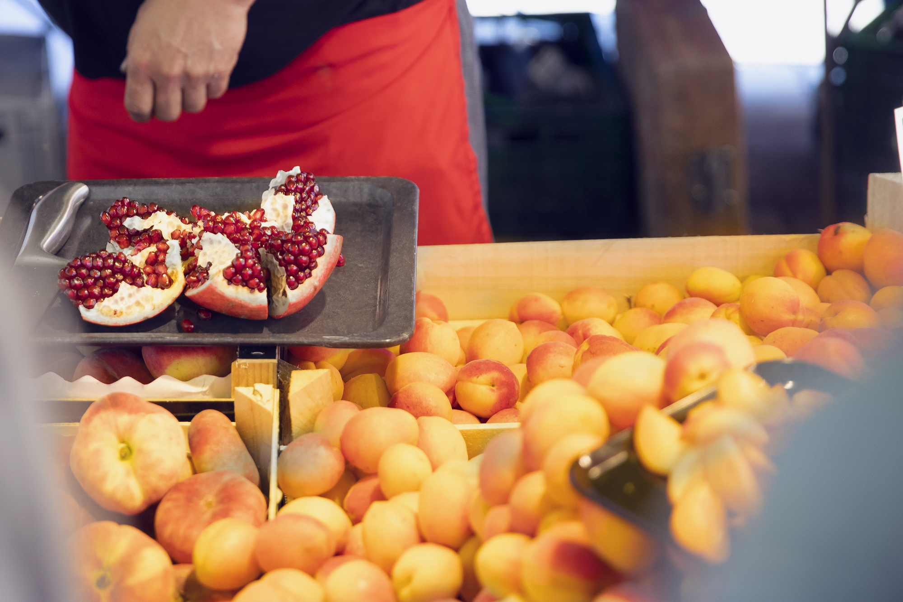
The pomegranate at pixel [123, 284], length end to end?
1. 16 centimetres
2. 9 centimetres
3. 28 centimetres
2. 9 centimetres
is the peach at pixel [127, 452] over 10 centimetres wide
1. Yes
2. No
2. No
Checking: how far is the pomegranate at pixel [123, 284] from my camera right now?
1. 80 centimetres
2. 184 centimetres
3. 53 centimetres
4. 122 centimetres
1. 80 centimetres
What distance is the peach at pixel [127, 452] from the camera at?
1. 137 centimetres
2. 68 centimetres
2. 68 centimetres
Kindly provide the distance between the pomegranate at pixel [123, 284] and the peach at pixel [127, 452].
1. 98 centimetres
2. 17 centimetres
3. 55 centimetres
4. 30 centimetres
2. 17 centimetres
